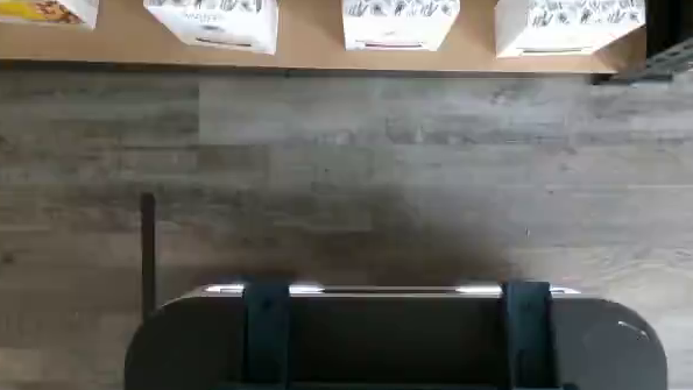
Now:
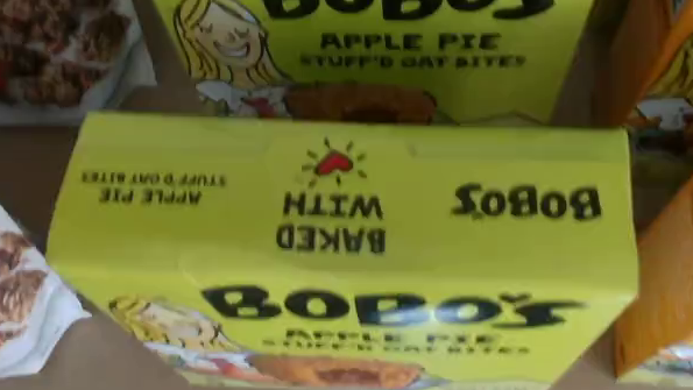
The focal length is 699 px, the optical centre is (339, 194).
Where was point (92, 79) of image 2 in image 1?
out of view
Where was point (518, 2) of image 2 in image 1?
out of view
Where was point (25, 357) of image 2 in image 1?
out of view
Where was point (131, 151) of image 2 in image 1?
out of view
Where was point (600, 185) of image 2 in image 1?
out of view
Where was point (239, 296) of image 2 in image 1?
out of view
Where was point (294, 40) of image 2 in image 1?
out of view
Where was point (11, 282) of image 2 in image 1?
out of view
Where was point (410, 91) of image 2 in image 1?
out of view
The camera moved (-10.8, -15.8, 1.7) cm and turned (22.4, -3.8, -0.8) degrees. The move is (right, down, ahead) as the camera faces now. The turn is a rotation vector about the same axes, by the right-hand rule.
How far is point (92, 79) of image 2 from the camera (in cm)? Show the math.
In image 1: out of view, so can't triangulate
Depth ≈ 35.2 cm
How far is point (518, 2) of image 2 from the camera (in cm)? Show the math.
In image 1: out of view, so can't triangulate
Depth ≈ 24.0 cm
